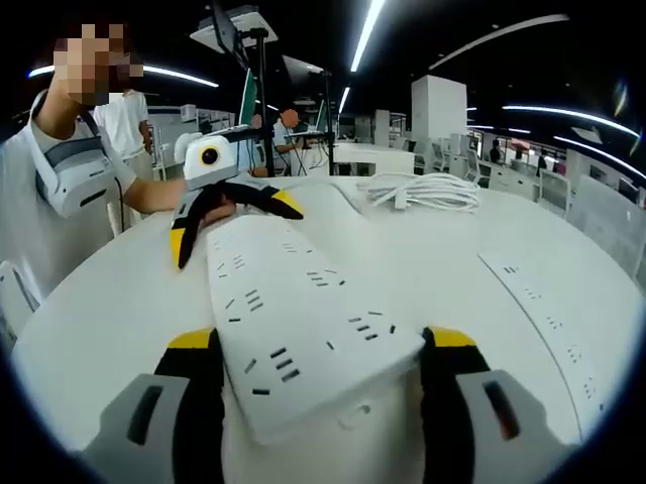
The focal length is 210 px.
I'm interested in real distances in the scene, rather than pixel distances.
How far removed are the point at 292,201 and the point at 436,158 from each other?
442.4 centimetres

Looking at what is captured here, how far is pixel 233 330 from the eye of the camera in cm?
9.8

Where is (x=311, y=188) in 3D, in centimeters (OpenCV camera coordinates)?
(-2.6, -12.1, 48.5)

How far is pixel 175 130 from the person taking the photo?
3745 millimetres

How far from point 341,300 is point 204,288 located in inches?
5.29

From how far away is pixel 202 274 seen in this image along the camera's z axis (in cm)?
19.3

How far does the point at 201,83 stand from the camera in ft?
11.85

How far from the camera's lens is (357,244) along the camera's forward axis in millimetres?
241

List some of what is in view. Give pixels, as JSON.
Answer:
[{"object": "broad white desk", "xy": [121, 303]}]

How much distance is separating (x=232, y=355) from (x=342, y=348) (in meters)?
0.05

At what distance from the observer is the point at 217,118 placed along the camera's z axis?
4.91 meters

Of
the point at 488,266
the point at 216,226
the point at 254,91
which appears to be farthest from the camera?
the point at 254,91

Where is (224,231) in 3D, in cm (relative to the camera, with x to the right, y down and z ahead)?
(-9.7, -0.9, 19.6)

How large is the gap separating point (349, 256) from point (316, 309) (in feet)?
0.38

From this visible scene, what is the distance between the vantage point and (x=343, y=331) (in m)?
0.10

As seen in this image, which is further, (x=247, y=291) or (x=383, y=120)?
(x=383, y=120)

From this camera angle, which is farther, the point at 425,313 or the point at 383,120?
the point at 383,120

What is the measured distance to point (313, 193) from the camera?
0.44m
